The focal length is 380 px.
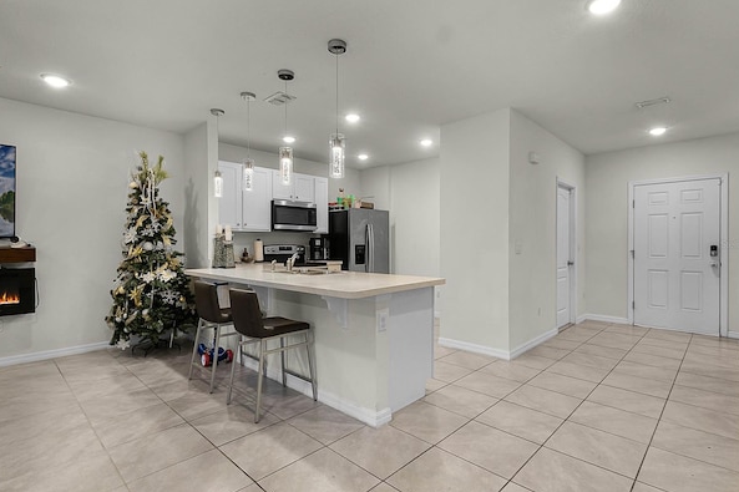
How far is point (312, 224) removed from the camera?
571 centimetres

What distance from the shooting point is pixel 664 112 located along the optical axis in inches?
157

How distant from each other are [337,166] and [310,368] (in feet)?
4.89

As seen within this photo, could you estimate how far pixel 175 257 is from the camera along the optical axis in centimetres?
420

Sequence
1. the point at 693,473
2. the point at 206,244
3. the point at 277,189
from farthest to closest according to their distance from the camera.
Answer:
the point at 277,189 > the point at 206,244 > the point at 693,473

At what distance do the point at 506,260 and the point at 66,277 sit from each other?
4601mm

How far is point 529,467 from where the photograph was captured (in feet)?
6.70

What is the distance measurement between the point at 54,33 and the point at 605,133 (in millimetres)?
5502

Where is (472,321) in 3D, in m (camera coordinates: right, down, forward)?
(1.13, 0.83, 4.18)

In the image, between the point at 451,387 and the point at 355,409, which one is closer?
the point at 355,409

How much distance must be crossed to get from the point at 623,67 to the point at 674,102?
4.02ft

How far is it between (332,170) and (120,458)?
210 cm

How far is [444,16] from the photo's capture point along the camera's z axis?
2295mm

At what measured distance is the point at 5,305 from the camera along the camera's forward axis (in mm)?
3589

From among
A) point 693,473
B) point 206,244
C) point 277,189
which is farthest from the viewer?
point 277,189

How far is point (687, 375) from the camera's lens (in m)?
3.46

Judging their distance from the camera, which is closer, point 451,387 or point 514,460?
point 514,460

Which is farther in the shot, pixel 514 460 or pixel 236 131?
pixel 236 131

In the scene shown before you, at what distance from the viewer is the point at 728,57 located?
9.22 ft

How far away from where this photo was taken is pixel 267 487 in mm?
1859

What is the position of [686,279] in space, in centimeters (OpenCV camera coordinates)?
(420, 44, 509)

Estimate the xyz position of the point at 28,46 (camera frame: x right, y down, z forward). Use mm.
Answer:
(-2393, -1398, 2640)

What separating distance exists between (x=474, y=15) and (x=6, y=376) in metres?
4.75
